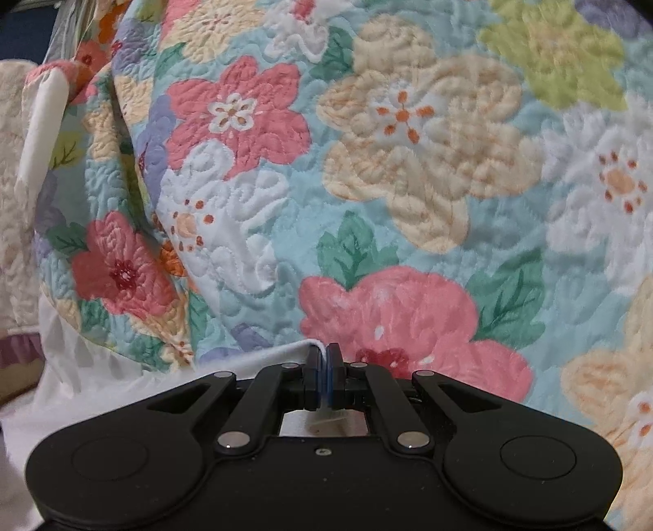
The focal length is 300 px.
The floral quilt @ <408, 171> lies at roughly 193 millimeters from the camera.
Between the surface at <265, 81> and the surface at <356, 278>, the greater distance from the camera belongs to the surface at <265, 81>.
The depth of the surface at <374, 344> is 187 millimeters.
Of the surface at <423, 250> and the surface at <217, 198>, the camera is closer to the surface at <423, 250>.
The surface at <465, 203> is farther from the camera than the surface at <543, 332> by 33 millimeters.
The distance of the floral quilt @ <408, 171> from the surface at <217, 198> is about 158 millimeters.
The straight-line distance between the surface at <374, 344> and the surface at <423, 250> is 70 millimeters.
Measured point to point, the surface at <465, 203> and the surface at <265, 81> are 223 millimeters apart.
